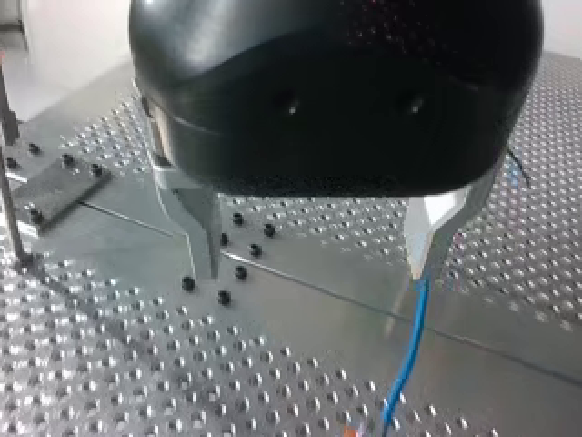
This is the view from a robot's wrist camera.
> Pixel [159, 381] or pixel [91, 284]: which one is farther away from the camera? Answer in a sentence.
The more distant is pixel [91, 284].
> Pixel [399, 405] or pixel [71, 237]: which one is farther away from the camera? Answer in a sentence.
The more distant is pixel [71, 237].
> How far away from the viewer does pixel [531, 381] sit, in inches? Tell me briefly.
Roughly 15.3 in.
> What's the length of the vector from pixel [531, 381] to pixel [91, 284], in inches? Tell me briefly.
Somewhere around 12.6 in.
